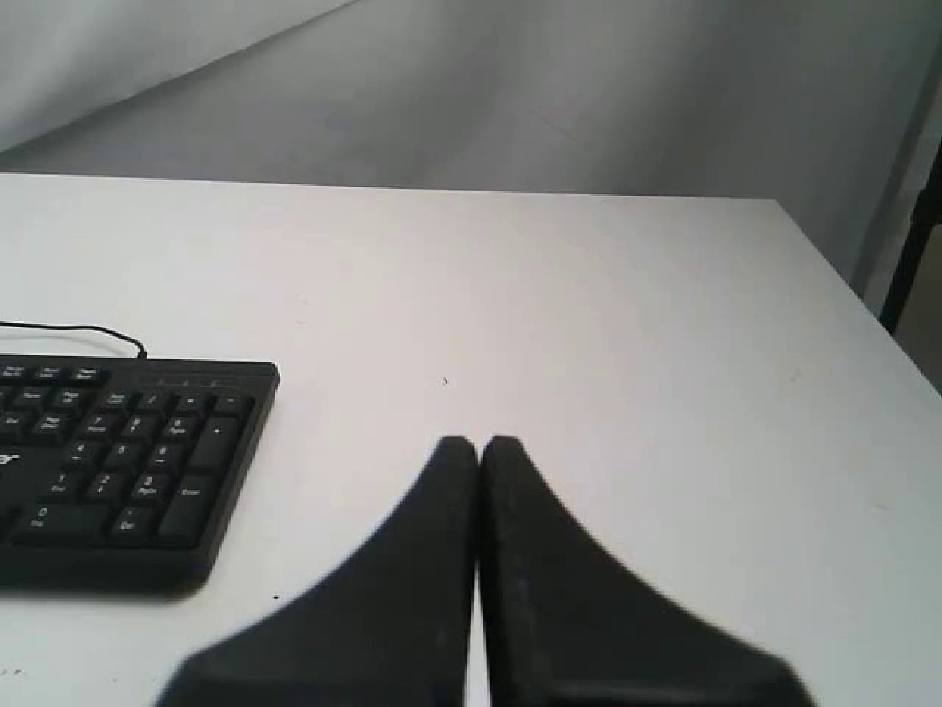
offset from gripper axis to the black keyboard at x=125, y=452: Left 0.159 m and down 0.100 m.
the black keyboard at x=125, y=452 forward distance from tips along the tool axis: 0.197 m.
